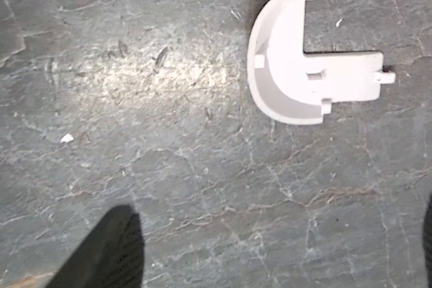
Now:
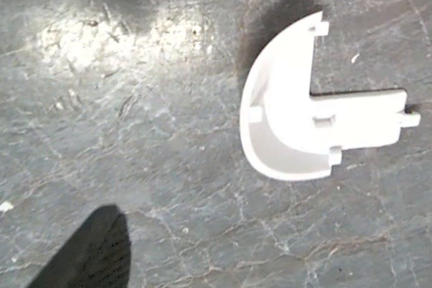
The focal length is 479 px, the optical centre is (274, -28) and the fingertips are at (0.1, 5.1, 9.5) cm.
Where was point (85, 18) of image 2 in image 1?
out of view
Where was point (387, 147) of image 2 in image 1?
[370, 103]
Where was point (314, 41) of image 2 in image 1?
[304, 6]
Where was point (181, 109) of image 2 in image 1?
[203, 59]
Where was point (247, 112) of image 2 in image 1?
[253, 61]
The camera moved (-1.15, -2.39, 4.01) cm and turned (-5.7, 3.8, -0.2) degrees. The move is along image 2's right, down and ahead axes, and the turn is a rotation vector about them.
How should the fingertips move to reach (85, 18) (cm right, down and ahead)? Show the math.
Same point in image 1: out of view, so can't triangulate
Depth by eye ≈ 12.1 cm
Right of the camera = (x - centre x) × depth / focal length = (85 - 274) × 12.1 / 479 = -4.8 cm
Down from the camera = (y - centre y) × depth / focal length = (18 - (-28)) × 12.1 / 479 = 1.2 cm
Offset = (right, down, depth) - fingertips = (-4.8, 1.2, 12.1) - (0.1, 5.1, 9.5) = (-4.9, -3.9, 2.6) cm
Is that point where the fingertips would close? no
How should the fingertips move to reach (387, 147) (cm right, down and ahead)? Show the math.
Same point in image 1: (370, 103)
Lens distortion: small
Corrected for the turn = (370, 103) rotated by (5.7, -3.8, 0.2) degrees = (335, 52)
Disparity in y = 52 - 147 = -95 px
Pixels from centre = 52 - (-28) = 80 px
Depth = (focal length × move down - pixels from centre × move ahead) / disparity = (479 × (-2.39) - 80 × 4.01) / (-95) = (-1144.81 - 320.8) / (-95) = -1465.61 / (-95) = 15.4 cm
Right of the camera ≈ 3.6 cm
Down from the camera ≈ 5.3 cm
Offset = (right, down, depth) - fingertips = (3.6, 5.3, 15.4) - (0.1, 5.1, 9.5) = (3.5, 0.2, 5.9) cm
Is that point where the fingertips would close? no
